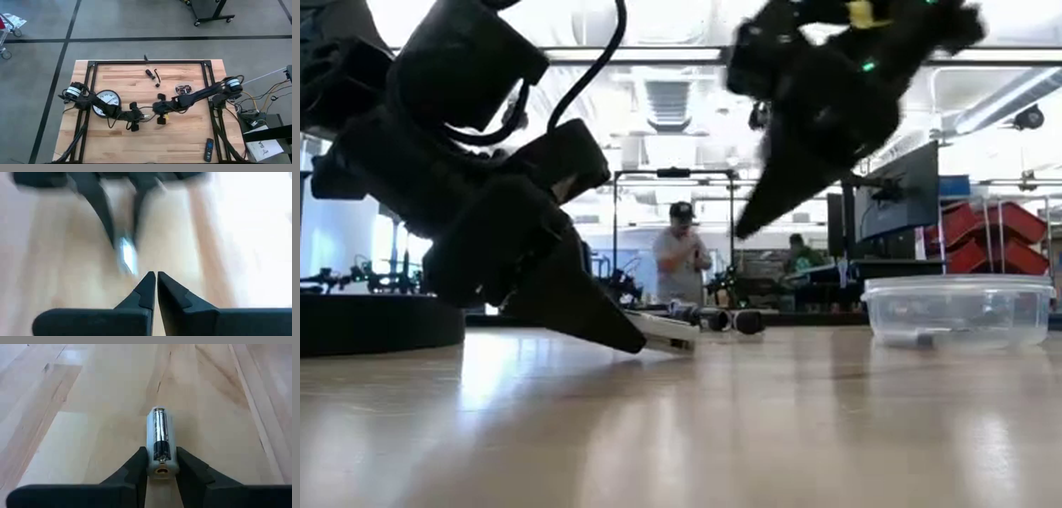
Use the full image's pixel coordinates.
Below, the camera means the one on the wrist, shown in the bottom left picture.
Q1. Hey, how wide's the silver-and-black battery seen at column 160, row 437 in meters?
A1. About 0.019m

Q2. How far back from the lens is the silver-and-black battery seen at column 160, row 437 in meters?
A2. About 0.099m

